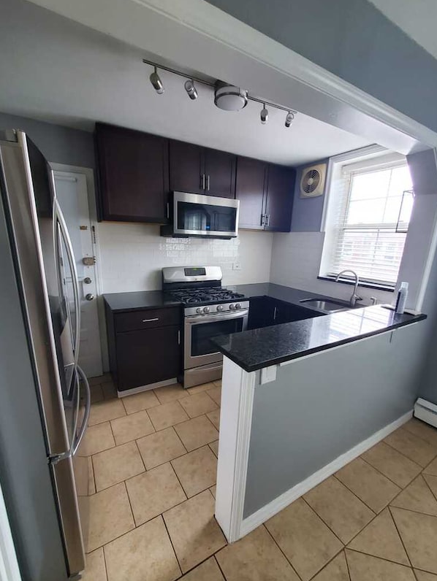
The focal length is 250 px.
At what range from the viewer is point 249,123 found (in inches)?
76.8

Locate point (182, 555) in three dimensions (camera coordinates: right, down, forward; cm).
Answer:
(-18, 129, 117)

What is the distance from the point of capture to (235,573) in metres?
1.11

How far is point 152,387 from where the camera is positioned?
8.07 feet

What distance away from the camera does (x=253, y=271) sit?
349 cm

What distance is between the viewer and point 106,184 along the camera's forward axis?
2135mm

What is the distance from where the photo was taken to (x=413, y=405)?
7.07 ft

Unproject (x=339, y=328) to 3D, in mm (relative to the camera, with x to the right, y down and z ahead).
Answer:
(709, 222, 1438)

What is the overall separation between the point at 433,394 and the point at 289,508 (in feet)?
5.38

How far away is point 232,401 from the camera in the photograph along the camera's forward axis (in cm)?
109

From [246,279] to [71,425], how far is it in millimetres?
2733

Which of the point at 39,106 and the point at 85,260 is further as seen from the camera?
the point at 85,260

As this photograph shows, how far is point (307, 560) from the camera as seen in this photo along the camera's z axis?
45.7 inches

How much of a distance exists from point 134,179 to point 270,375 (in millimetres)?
2017

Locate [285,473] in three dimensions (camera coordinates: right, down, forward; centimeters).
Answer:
(37, 102, 134)

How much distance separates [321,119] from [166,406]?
7.64ft

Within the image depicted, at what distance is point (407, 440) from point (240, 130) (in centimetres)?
285

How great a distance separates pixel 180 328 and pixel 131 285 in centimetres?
76

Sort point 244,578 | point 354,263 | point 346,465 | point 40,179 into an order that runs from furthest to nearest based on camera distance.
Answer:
point 354,263
point 346,465
point 244,578
point 40,179

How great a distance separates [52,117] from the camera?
6.61 feet

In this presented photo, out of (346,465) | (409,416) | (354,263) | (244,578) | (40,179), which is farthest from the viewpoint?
(354,263)

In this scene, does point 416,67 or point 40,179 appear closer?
point 40,179
